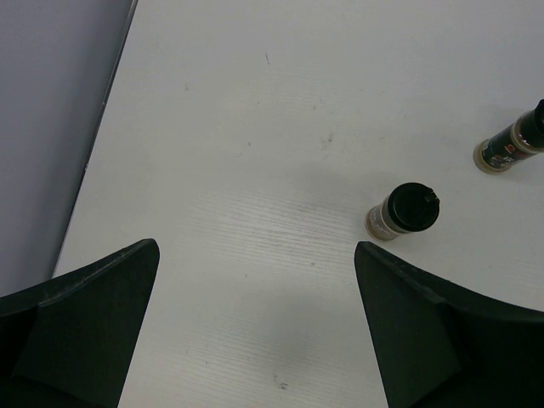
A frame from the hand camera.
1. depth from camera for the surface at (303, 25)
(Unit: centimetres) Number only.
42.1
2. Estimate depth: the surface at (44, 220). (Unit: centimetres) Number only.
41.4
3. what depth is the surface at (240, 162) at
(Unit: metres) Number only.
0.394
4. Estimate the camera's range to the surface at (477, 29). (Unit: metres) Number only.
0.399
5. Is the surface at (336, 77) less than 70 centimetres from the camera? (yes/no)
yes
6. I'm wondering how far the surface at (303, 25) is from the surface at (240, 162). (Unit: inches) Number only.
7.8
